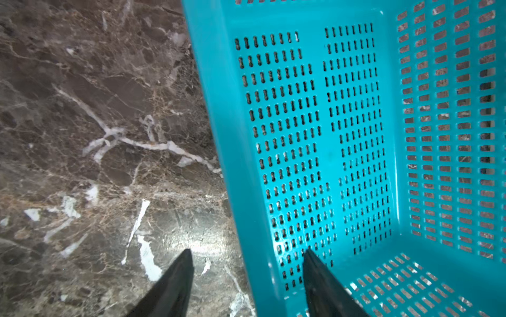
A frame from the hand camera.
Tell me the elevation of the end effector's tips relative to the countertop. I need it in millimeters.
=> 84 millimetres
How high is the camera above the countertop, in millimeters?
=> 169 millimetres
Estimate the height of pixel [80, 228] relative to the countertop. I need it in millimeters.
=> 0 millimetres
